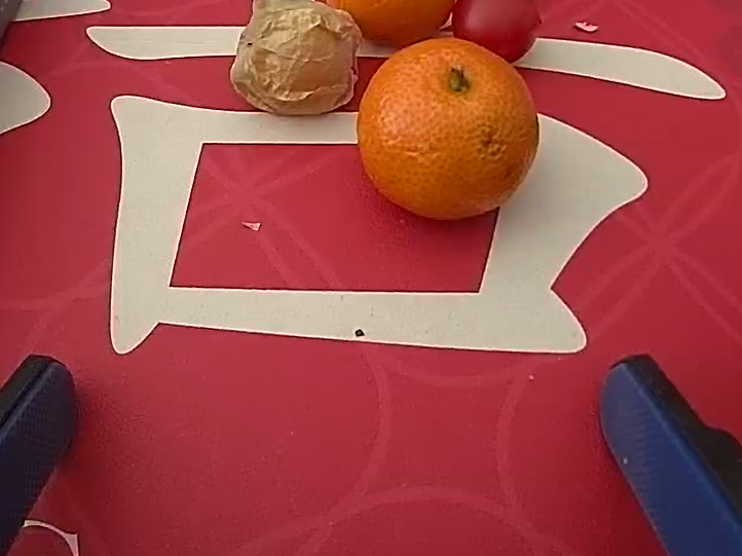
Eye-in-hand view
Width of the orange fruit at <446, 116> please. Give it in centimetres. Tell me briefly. About 3.6cm, judging by the image.
